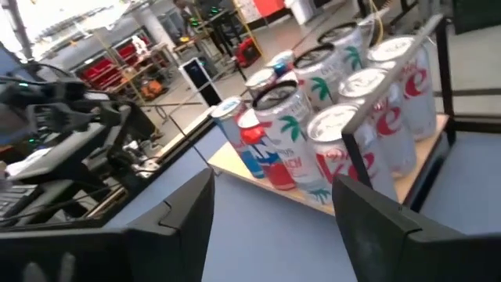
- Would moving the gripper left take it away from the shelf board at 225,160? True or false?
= false
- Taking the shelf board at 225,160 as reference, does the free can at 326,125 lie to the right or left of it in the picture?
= right
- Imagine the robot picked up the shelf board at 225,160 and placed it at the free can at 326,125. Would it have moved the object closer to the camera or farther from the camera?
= closer
